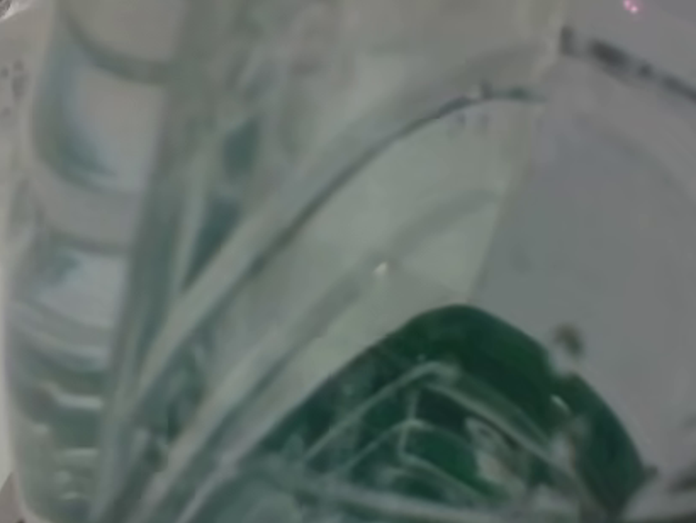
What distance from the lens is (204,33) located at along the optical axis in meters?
0.229

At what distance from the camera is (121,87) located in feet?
0.743

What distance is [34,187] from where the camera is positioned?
0.750 feet

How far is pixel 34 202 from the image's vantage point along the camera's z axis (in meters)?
0.230

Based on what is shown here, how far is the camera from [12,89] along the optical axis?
0.220m

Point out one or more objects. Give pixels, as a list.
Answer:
- drink [381, 325]

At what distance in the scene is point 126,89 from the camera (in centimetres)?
22.7
